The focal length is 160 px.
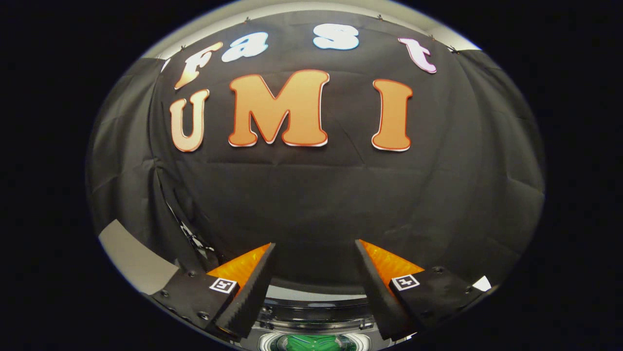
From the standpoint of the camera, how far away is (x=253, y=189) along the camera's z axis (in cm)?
61.3

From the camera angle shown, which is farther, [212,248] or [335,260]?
[212,248]

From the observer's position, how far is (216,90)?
1.592 ft

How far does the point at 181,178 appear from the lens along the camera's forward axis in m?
0.672

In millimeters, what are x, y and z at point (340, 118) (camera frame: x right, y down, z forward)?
(85, -249, 504)

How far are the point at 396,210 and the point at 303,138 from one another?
1.609ft

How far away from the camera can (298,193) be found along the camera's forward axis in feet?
1.960

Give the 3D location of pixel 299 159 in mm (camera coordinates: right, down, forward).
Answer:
(-60, -91, 557)

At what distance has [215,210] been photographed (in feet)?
2.263

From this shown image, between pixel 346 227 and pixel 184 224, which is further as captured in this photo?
pixel 184 224

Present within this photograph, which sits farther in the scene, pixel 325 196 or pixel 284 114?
pixel 325 196

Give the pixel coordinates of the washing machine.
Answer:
(317, 317)

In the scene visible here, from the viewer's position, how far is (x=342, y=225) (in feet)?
2.058

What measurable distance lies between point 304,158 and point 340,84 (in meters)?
0.341

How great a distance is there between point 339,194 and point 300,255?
0.409 metres

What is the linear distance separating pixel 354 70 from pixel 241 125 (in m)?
0.492

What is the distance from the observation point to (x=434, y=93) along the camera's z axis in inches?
16.95

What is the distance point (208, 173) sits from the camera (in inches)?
24.31
